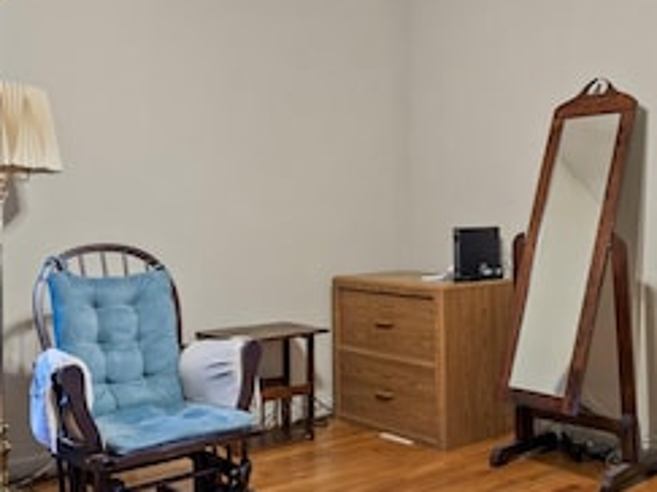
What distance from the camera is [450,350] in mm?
3906

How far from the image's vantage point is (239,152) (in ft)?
13.9

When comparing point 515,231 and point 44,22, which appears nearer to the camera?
point 44,22

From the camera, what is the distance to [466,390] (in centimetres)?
397

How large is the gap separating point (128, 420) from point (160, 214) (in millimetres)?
1247

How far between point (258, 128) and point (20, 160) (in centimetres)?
152

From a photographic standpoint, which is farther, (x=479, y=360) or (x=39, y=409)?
(x=479, y=360)

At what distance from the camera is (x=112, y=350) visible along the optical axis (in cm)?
320

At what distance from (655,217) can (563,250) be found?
0.42m

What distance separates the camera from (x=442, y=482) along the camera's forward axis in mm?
3458

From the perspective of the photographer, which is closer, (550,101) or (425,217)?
(550,101)

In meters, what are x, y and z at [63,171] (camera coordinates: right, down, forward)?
(-1.14, -0.33, 3.67)

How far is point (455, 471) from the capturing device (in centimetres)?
359

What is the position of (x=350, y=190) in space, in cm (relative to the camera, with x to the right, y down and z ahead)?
(13, -31, 469)

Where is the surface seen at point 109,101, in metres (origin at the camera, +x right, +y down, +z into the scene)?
(-0.98, -0.66, 3.80)

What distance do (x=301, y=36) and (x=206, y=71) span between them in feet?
2.05

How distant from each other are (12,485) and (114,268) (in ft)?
3.19

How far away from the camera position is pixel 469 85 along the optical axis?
14.9 feet

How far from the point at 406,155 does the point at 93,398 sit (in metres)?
2.51

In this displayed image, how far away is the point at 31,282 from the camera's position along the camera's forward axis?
361 cm

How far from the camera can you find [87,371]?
2957 mm

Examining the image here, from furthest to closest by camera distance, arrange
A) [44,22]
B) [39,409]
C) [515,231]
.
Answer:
[515,231] > [44,22] > [39,409]

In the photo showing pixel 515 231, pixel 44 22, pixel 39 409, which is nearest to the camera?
pixel 39 409
